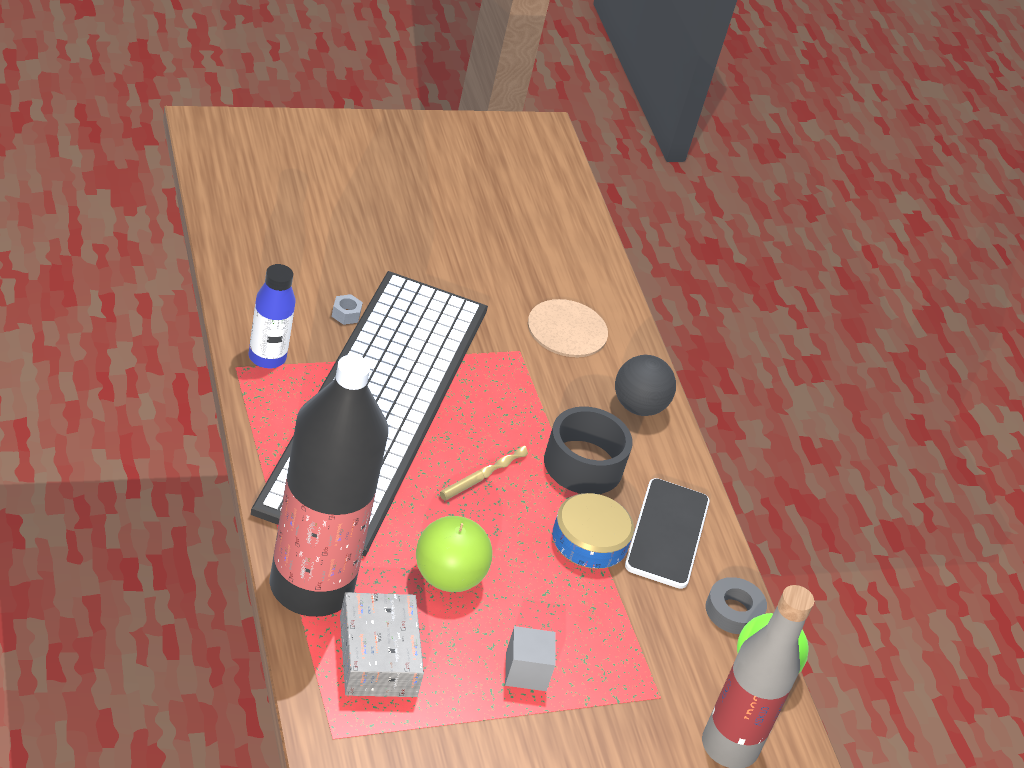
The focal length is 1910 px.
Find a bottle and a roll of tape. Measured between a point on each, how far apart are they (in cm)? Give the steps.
Bottle: pixel (273, 318), depth ≈ 212.7 cm
Roll of tape: pixel (739, 594), depth ≈ 205.8 cm
Difference across the image ≈ 59.2 cm
Depth difference = 212.7 - 205.8 = 6.9 cm
Distance = sqrt(difference across the image^2 + depth difference^2) = sqrt(59.2^2 + 6.9^2) = 59.6 cm
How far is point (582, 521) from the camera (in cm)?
205.5
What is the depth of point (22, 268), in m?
3.366
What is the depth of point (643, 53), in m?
4.077
